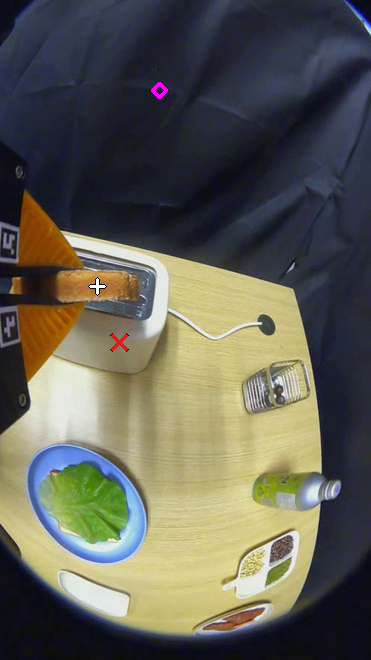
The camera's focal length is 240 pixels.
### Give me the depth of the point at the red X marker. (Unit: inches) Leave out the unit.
10.5

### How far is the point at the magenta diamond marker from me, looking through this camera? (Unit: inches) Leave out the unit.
15.2

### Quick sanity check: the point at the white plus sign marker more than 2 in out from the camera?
Yes.

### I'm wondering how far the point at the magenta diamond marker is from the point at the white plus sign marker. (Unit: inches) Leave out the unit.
25.4

